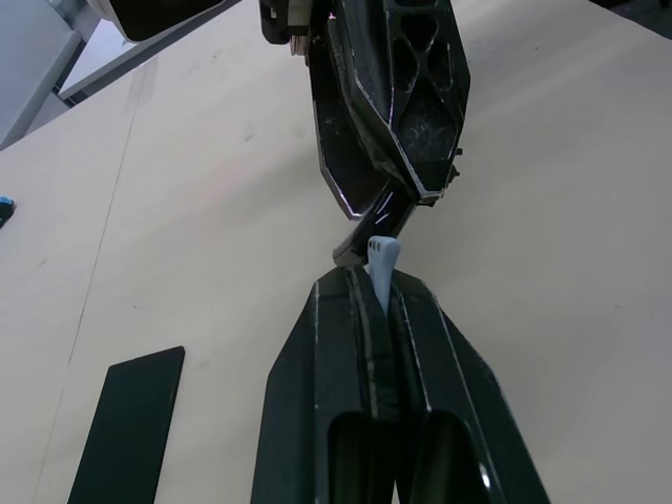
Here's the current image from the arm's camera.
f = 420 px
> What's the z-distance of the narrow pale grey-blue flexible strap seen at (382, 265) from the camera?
3.1 in.
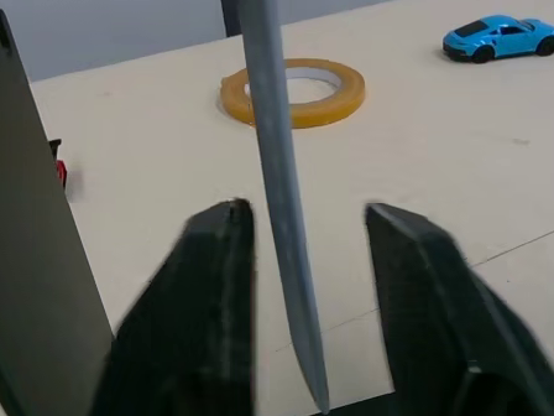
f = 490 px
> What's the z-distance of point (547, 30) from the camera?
16.4 in.
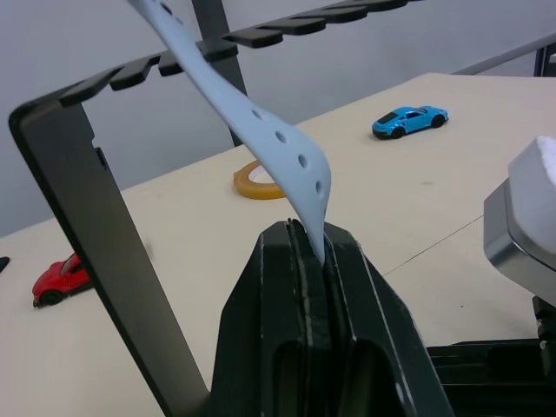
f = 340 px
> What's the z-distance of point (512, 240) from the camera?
3.4 in.
